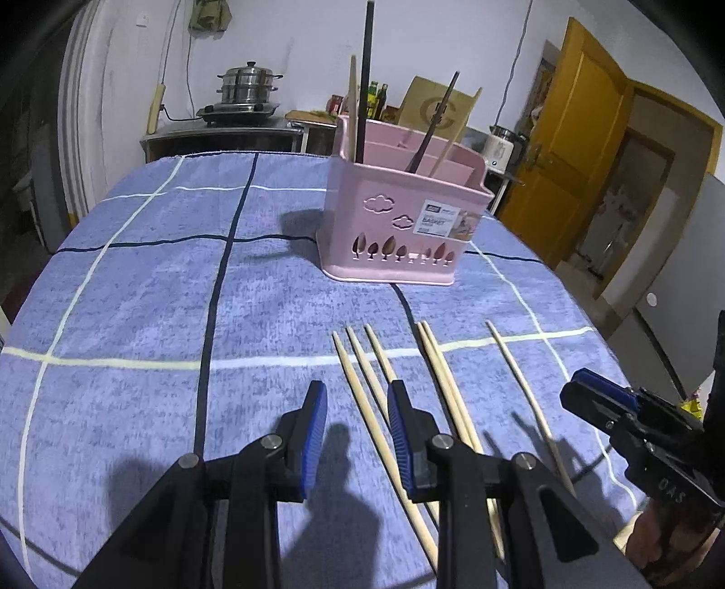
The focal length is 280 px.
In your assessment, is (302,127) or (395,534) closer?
(395,534)

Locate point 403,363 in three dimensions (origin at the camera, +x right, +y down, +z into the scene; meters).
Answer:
(0.032, 0.034, 0.204)

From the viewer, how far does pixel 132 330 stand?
0.161 metres

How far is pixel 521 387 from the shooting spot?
0.211 meters

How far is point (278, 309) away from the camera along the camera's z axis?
0.695ft

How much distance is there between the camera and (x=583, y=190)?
1.273 metres

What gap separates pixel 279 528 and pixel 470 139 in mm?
1658

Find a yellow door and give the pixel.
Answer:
(585, 150)

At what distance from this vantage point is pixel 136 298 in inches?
7.14

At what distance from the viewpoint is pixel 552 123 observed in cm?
95.5

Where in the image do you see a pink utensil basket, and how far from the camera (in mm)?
(399, 218), 226 mm

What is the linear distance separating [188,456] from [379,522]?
0.360ft

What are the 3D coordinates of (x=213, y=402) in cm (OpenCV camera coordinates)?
(-9.0, 5.2, 14.8)

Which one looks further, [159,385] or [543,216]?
[543,216]

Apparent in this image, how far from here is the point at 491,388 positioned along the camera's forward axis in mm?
203

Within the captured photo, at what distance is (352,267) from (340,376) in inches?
4.40

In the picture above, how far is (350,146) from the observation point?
18.1 centimetres

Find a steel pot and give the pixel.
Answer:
(247, 86)

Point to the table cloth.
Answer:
(159,295)

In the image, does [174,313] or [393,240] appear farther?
[393,240]

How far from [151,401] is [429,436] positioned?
0.163 meters
